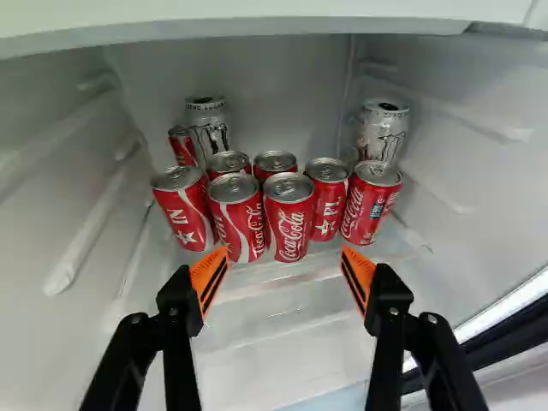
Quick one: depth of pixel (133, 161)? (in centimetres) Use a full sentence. Pixel (133, 161) appears at a camera distance of 31 cm.
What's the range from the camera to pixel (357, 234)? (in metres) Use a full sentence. The distance between the lens and pixel (357, 234) is 0.27 m.
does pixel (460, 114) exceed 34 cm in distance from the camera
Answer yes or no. No
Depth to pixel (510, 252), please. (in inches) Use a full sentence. Along the camera's viewing axis, pixel (510, 252) is 7 in out.
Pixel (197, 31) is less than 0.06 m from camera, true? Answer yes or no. No
